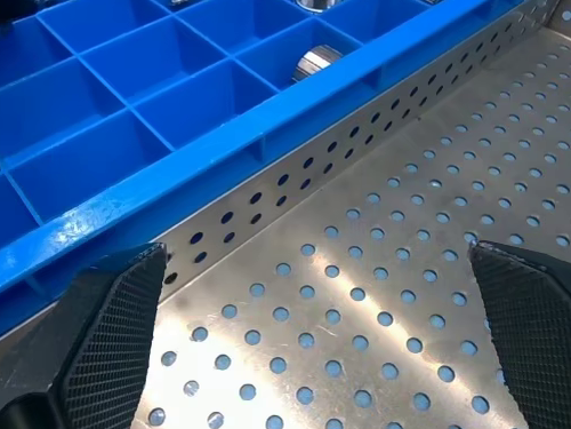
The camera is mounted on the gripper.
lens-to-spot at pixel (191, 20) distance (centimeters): 27.2
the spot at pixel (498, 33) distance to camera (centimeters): 28.7
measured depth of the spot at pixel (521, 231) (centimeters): 23.6
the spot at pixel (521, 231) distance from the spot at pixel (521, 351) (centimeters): 17.1
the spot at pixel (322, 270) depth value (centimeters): 21.6
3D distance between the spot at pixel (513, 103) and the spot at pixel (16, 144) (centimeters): 29.8
